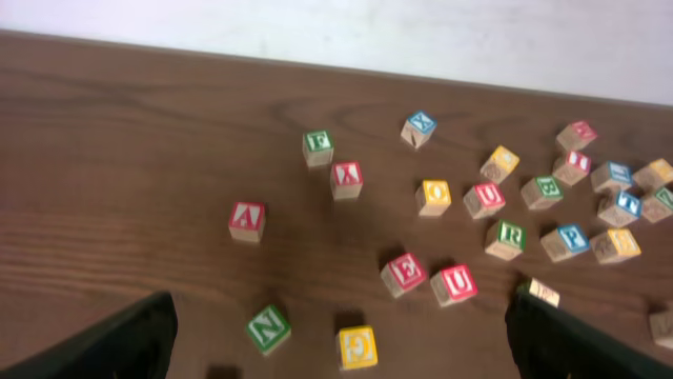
Input: If a level laser beam moves upward across the image from its bottom, which of the yellow-faced cube @ (433, 195) or the block @ (267, 330) does it cross first?
Output: The block.
Input: If the block @ (267, 330) is dragged toward the yellow-faced cube @ (433, 195), which side of the block @ (267, 330) trails, right or left?
Output: Left.
